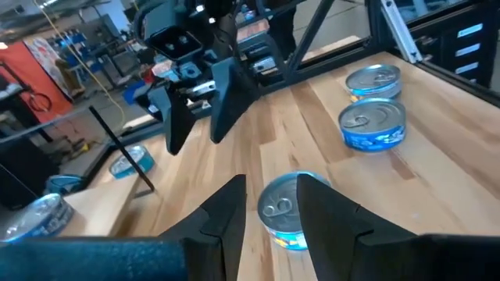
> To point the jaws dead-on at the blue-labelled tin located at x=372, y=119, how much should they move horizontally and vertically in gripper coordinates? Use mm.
The alignment correction needed for the blue-labelled tin located at x=372, y=119 in the gripper's frame is 151 mm right and 31 mm down.
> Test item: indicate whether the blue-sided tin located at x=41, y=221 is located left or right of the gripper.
The lateral correction needed for the blue-sided tin located at x=41, y=221 is to the left.
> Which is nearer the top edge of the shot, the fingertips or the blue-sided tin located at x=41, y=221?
The fingertips are nearer the top of the shot than the blue-sided tin located at x=41, y=221.
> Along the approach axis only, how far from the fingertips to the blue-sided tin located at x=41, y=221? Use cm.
Only counting the approach direction, the blue-sided tin located at x=41, y=221 is forward of the fingertip plane by 20.0 cm.
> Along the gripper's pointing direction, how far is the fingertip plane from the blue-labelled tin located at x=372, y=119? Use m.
In the gripper's forward direction, the gap from the tips to the blue-labelled tin located at x=372, y=119 measures 0.233 m.
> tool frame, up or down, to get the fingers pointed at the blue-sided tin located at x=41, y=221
In the gripper's own frame, the vertical direction toward the blue-sided tin located at x=41, y=221 is down.
